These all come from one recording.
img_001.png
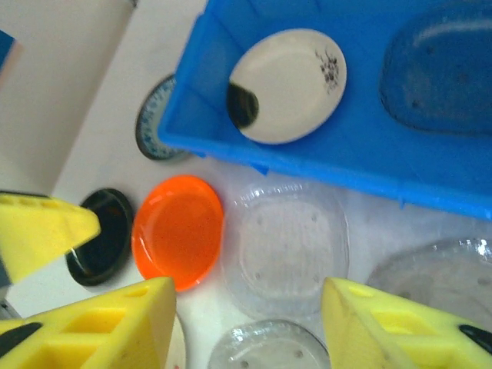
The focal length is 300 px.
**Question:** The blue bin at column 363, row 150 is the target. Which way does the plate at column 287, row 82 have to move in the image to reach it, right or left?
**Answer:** right

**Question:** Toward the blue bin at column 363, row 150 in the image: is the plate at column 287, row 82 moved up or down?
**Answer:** down

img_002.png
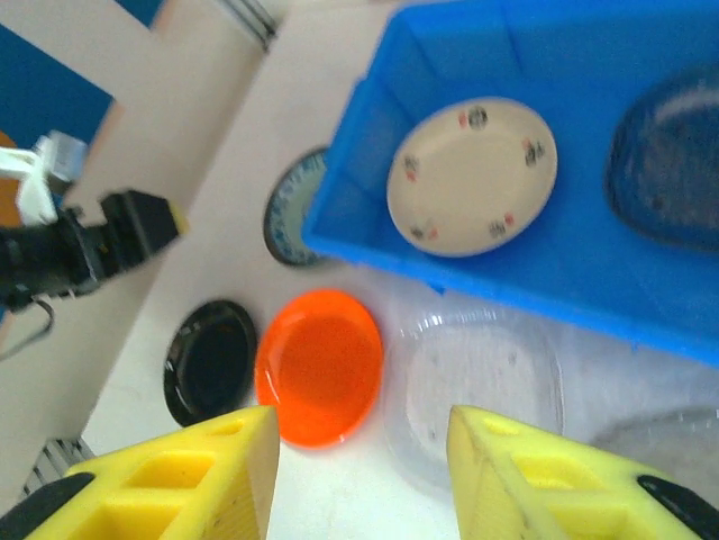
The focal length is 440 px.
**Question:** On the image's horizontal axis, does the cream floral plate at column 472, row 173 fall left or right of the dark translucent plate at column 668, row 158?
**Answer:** left

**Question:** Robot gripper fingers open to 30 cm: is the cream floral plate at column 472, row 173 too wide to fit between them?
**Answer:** No

